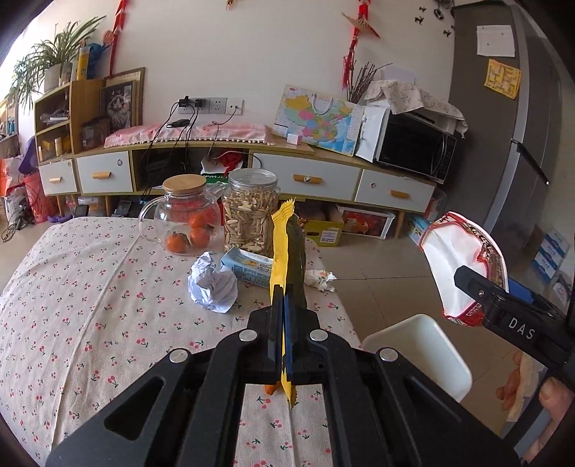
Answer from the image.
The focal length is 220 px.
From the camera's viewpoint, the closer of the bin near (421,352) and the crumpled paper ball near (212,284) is the crumpled paper ball.
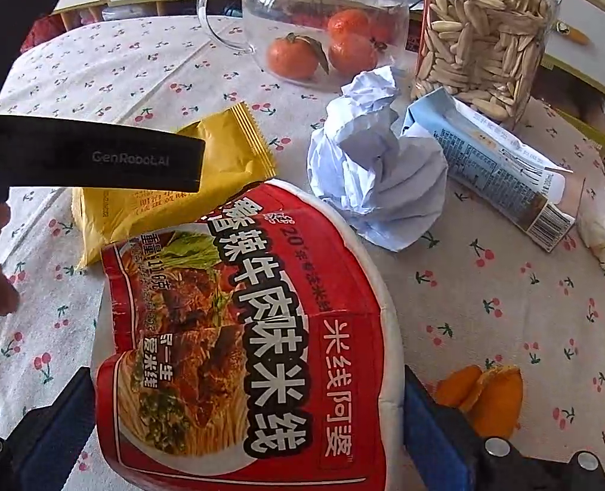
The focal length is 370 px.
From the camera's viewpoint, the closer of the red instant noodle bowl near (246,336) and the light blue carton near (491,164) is the red instant noodle bowl.
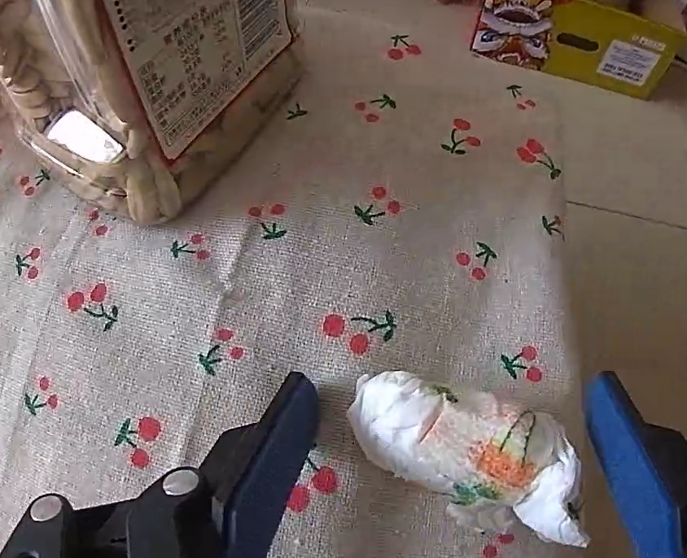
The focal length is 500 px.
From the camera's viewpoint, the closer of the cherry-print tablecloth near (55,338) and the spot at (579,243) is the cherry-print tablecloth near (55,338).
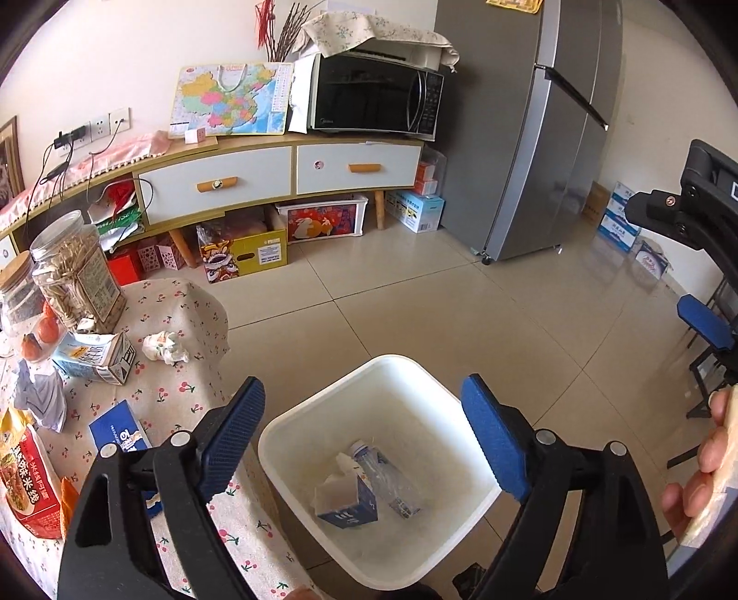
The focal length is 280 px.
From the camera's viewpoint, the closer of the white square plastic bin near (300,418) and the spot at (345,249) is the white square plastic bin near (300,418).
